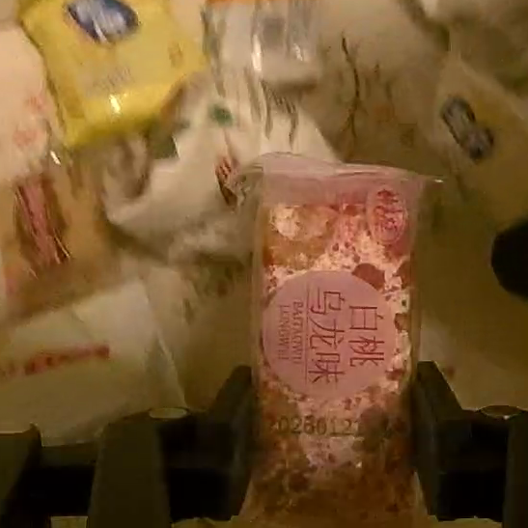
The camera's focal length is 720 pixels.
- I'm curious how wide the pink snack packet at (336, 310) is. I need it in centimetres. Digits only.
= 3.2
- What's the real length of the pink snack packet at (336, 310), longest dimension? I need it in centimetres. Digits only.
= 7.3
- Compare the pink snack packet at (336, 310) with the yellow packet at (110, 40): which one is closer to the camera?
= pink snack packet
